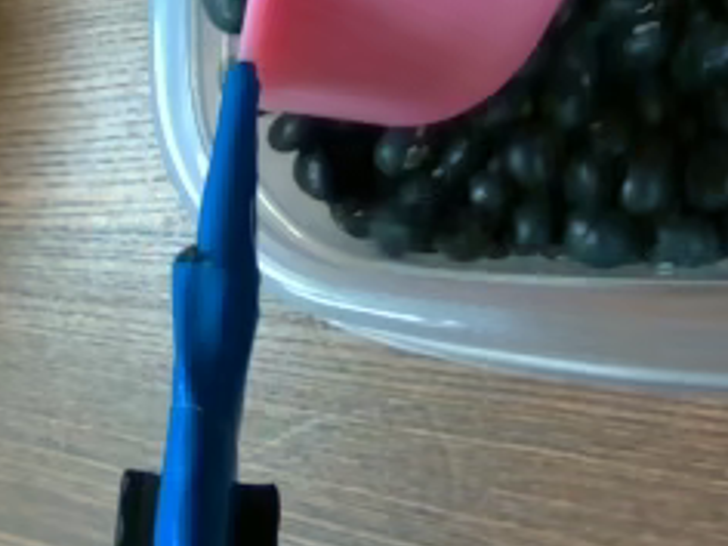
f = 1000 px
Query: How far into the scene is pixel column 458, row 529, counting from the camera?
Result: 20.7 cm.
Query: How far into the scene is pixel column 186, row 516, counting from the camera?
Result: 7.5 cm.
Query: How far into the scene is pixel column 411, row 334, counting from the camera?
Result: 13.3 cm.
Query: How far into the scene is pixel column 155, row 161, counting from the camera?
Result: 24.0 cm.
